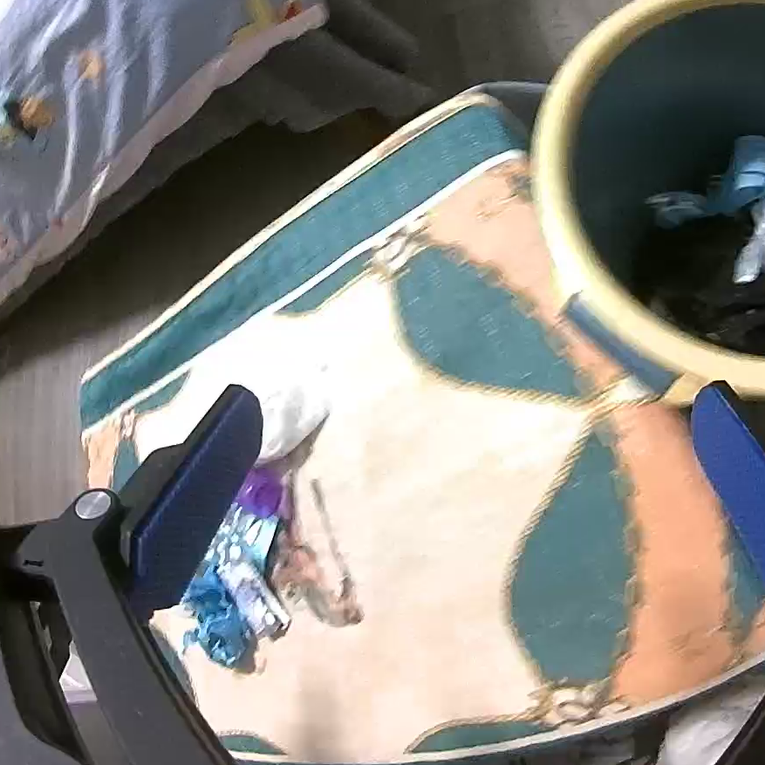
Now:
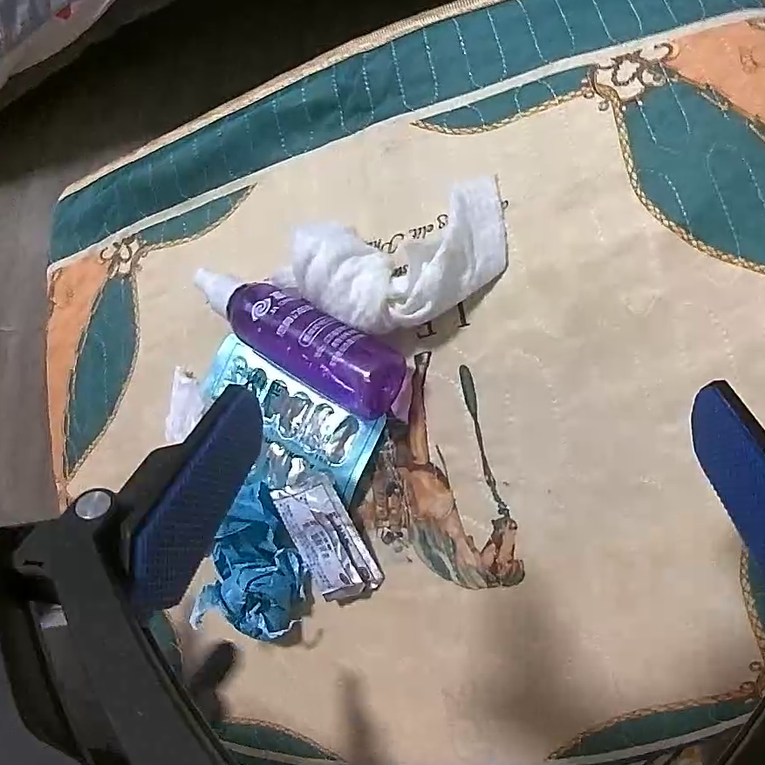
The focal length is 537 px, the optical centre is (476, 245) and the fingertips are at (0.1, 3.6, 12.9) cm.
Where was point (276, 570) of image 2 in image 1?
[228, 617]
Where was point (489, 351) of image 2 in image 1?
[325, 470]
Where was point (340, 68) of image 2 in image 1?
[226, 277]
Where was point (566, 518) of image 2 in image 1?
[382, 579]
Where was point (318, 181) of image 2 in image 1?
[225, 362]
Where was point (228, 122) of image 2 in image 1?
[168, 327]
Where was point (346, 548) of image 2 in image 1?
[264, 601]
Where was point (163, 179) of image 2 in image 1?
[139, 368]
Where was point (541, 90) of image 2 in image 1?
[344, 274]
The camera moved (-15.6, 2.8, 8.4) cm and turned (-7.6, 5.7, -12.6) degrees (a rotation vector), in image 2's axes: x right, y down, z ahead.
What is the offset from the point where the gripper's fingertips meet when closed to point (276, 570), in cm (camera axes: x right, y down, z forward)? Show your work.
Same point in image 1: (228, 617)
Lens distortion: too large to triangulate
Estimated depth ≈ 19.8 cm
Right of the camera ≈ -9.0 cm
Down from the camera ≈ 14.7 cm
From the fingertips = (right, down, depth) − fingertips = (-9.0, 14.7, 19.8) − (0.1, 3.6, 12.9) = (-9.1, 11.1, 6.9) cm
Would the fingertips close on that exact spot? no
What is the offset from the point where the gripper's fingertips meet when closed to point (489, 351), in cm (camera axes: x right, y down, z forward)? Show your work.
Same point in image 1: (325, 470)
Lens distortion: too large to triangulate
Estimated depth ≈ 22.8 cm
Right of the camera = (x − centre x) × depth / focal length = (489 − 476) × 22.8 / 537 = 0.6 cm
Down from the camera = (y − centre y) × depth / focal length = (351 − 245) × 22.8 / 537 = 4.5 cm
From the fingertips = (right, down, depth) − fingertips = (0.6, 4.5, 22.8) − (0.1, 3.6, 12.9) = (0.5, 0.9, 9.9) cm
Would the fingertips close on that exact spot? no
